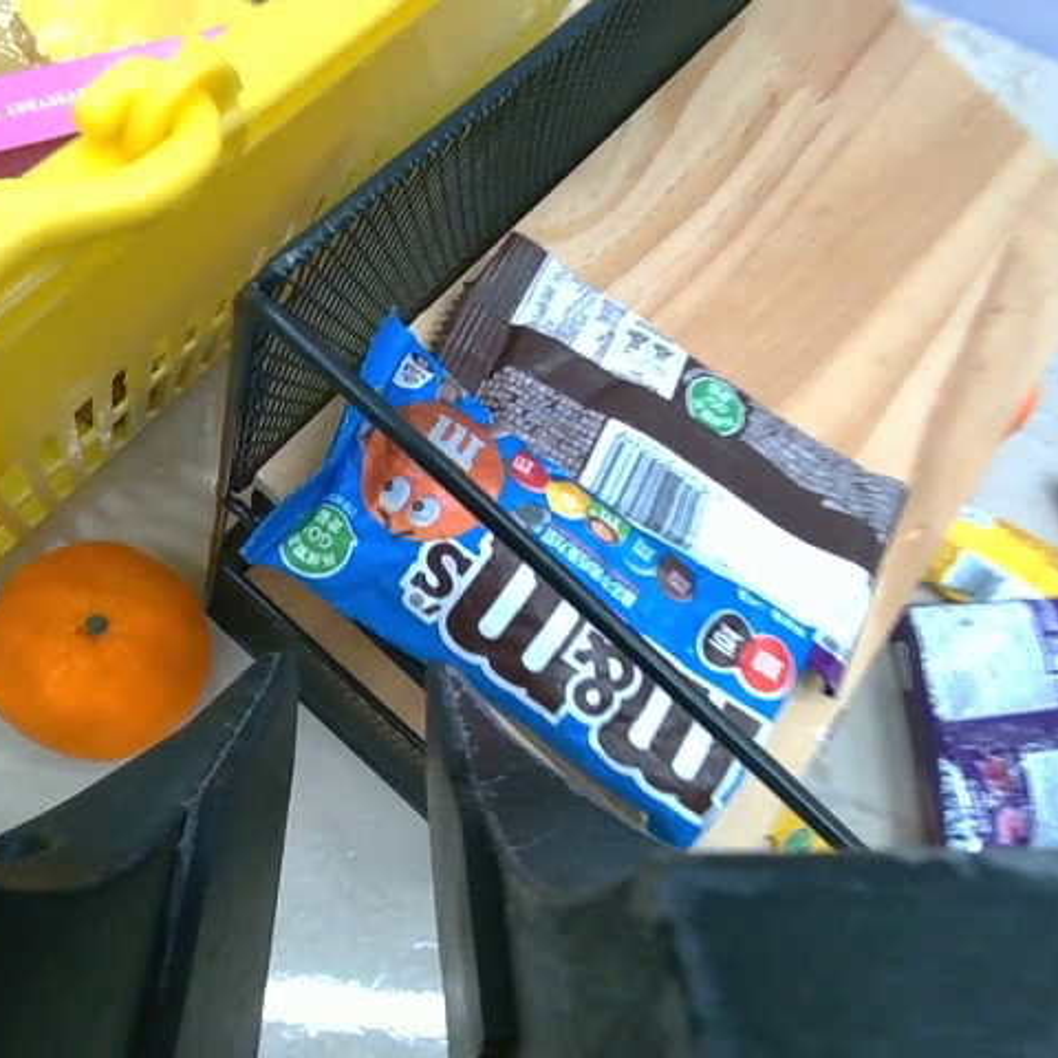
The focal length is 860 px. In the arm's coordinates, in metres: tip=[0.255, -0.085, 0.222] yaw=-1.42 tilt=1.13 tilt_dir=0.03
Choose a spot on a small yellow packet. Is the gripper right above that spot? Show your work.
Small yellow packet: pixel (988, 560)
Spot straight below the gripper: (316, 699)
Offset right in the image ≈ 0.368 m
Offset up in the image ≈ 0.092 m
Image right, in the arm's axes = (cos(yaw), sin(yaw)) = (cos(-1.42), sin(-1.42)) = (0.150, -0.989)
Image up, in the arm's axes = (-sin(yaw), cos(yaw)) = (0.989, 0.150)
Move = offset right * image right + offset up * image up = 0.368 * (0.150, -0.989) + 0.092 * (0.989, 0.150) = (0.146, -0.350) m
Goal = tip + move = (0.255, -0.085) + (0.146, -0.350) = (0.401, -0.435) m
Length of the move = sqrt(0.146^2 + (-0.350)^2) = 0.379 m
Lined up (within 0.02 m)? 0.379 >= 0.02, so no
